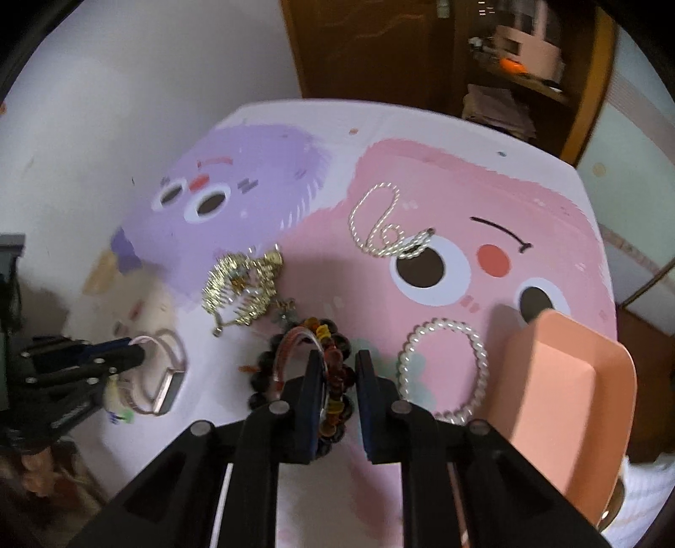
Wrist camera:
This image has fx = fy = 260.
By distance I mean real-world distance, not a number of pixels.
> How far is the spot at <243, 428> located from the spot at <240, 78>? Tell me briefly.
129.4 centimeters or so.
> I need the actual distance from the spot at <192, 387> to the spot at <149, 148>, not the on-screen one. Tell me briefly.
It's about 89.8 centimeters.
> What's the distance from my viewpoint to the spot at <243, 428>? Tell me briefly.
I'd estimate 6.4 centimeters.
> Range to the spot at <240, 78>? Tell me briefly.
The spot at <240, 78> sits about 79.6 centimeters away.
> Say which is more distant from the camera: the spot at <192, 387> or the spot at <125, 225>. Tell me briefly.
That's the spot at <125, 225>.
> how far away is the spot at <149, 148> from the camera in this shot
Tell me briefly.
Estimated at 61.2 centimeters.
